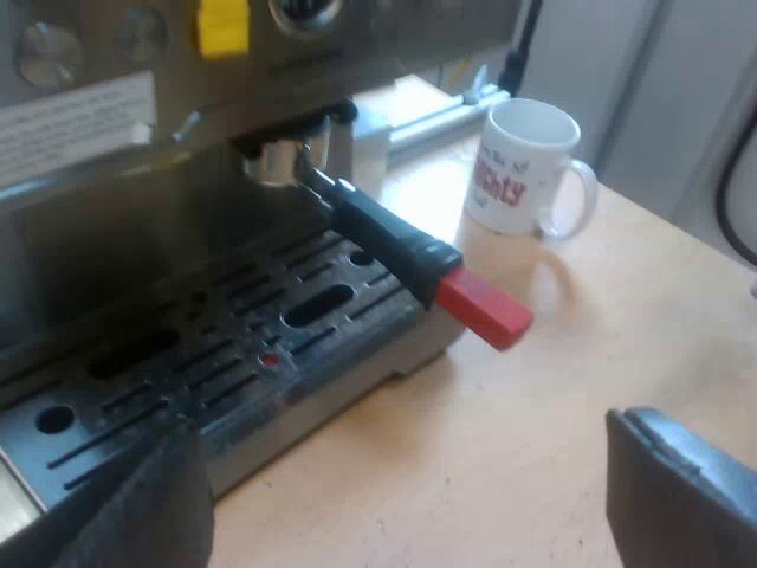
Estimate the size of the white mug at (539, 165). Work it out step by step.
Actual size ≈ 11.6 cm
Edge pixels: (523, 232), (555, 107)
Apparent size = √((555 − 523)² + (232 − 107)²) = 129 px
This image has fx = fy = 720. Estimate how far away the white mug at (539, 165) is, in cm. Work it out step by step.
Distance from the camera = focal length × actual size ÷ apparent size = 720 × 11.6 ÷ 129 = 64.7 cm
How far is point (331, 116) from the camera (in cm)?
39.6
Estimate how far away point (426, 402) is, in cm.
49.1
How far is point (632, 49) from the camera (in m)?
1.34
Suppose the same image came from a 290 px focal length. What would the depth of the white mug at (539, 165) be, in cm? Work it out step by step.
Distance from the camera = focal length × actual size ÷ apparent size = 290 × 11.6 ÷ 129 = 26.1 cm
